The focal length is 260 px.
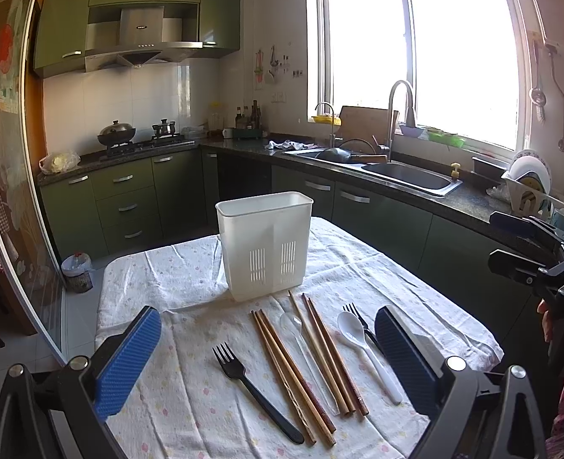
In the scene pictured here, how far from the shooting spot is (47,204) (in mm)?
1191

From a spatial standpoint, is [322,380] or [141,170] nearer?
[322,380]

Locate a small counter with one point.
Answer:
(194, 428)

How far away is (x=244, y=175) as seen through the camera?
1464mm

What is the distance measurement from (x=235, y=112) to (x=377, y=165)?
5.114 feet

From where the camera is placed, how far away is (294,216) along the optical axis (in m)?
0.385

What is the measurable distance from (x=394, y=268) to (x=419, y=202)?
12.63 inches

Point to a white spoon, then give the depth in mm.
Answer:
[351, 327], 358 mm

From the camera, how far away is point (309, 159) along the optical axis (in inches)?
44.16

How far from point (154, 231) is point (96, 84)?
1.406 meters

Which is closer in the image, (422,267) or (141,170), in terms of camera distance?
(422,267)

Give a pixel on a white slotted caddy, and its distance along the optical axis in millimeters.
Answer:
(264, 244), 384 millimeters

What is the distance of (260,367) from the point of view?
0.977 ft

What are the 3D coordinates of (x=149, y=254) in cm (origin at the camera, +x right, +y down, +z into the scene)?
(-30.1, 5.7, 53.3)

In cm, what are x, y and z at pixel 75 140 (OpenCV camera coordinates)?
(-170.1, -76.0, 154.9)

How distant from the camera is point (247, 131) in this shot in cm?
197.7

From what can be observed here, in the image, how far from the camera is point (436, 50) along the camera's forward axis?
0.970 m

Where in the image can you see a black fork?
[257,392]

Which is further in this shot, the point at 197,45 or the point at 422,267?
the point at 197,45

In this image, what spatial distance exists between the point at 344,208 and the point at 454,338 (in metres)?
0.690

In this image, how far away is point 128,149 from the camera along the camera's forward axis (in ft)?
5.495

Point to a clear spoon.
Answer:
(303,349)
